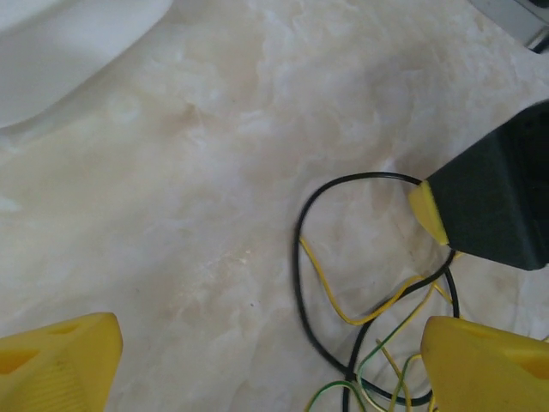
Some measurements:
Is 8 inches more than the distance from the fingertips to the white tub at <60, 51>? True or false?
true
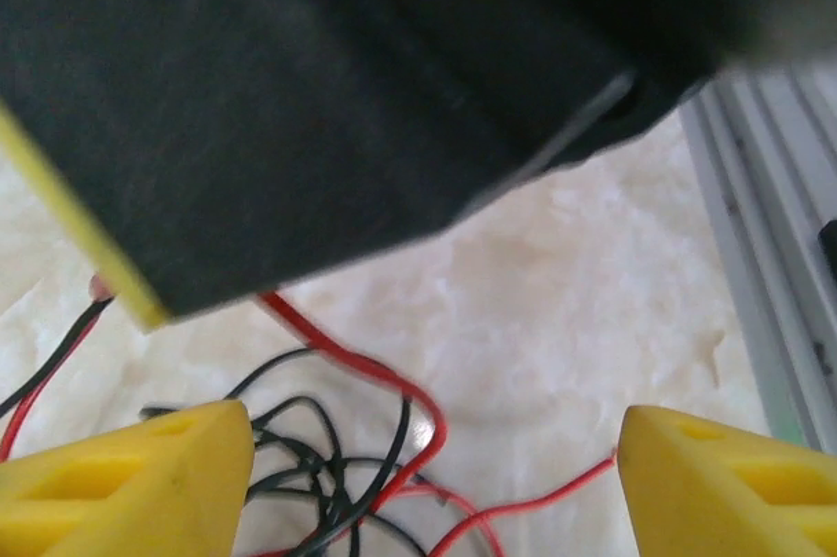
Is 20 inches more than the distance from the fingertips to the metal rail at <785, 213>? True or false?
true
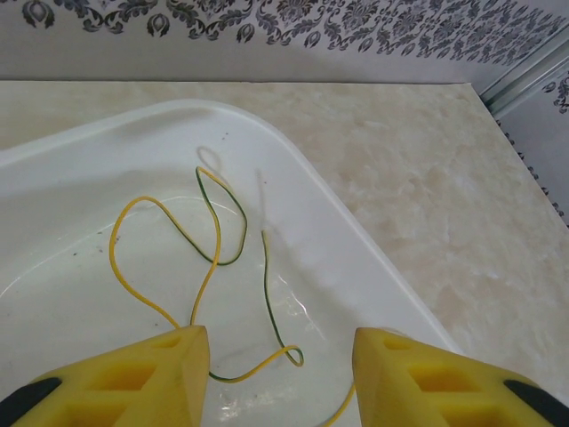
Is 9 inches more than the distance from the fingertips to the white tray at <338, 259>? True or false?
true
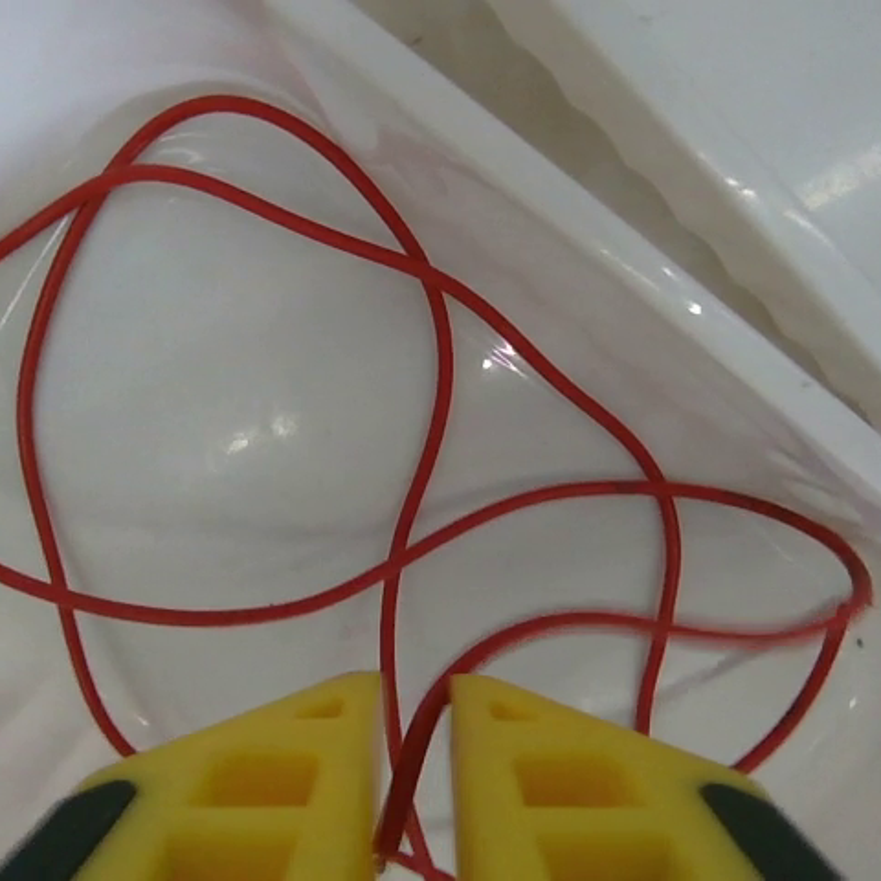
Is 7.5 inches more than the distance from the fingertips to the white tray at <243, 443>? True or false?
true
